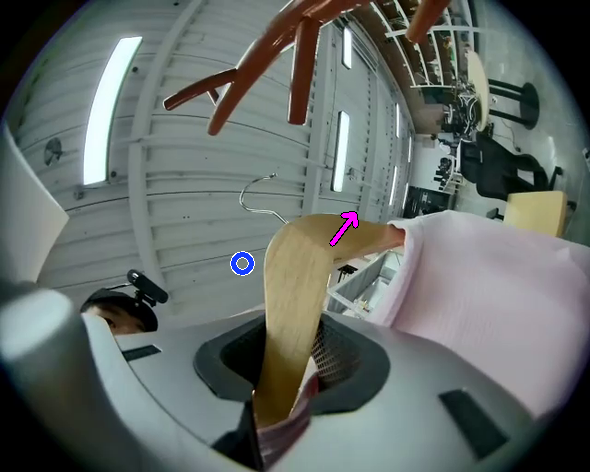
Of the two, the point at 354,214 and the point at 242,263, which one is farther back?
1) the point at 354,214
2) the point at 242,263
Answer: 1
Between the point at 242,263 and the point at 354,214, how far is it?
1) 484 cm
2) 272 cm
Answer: 2
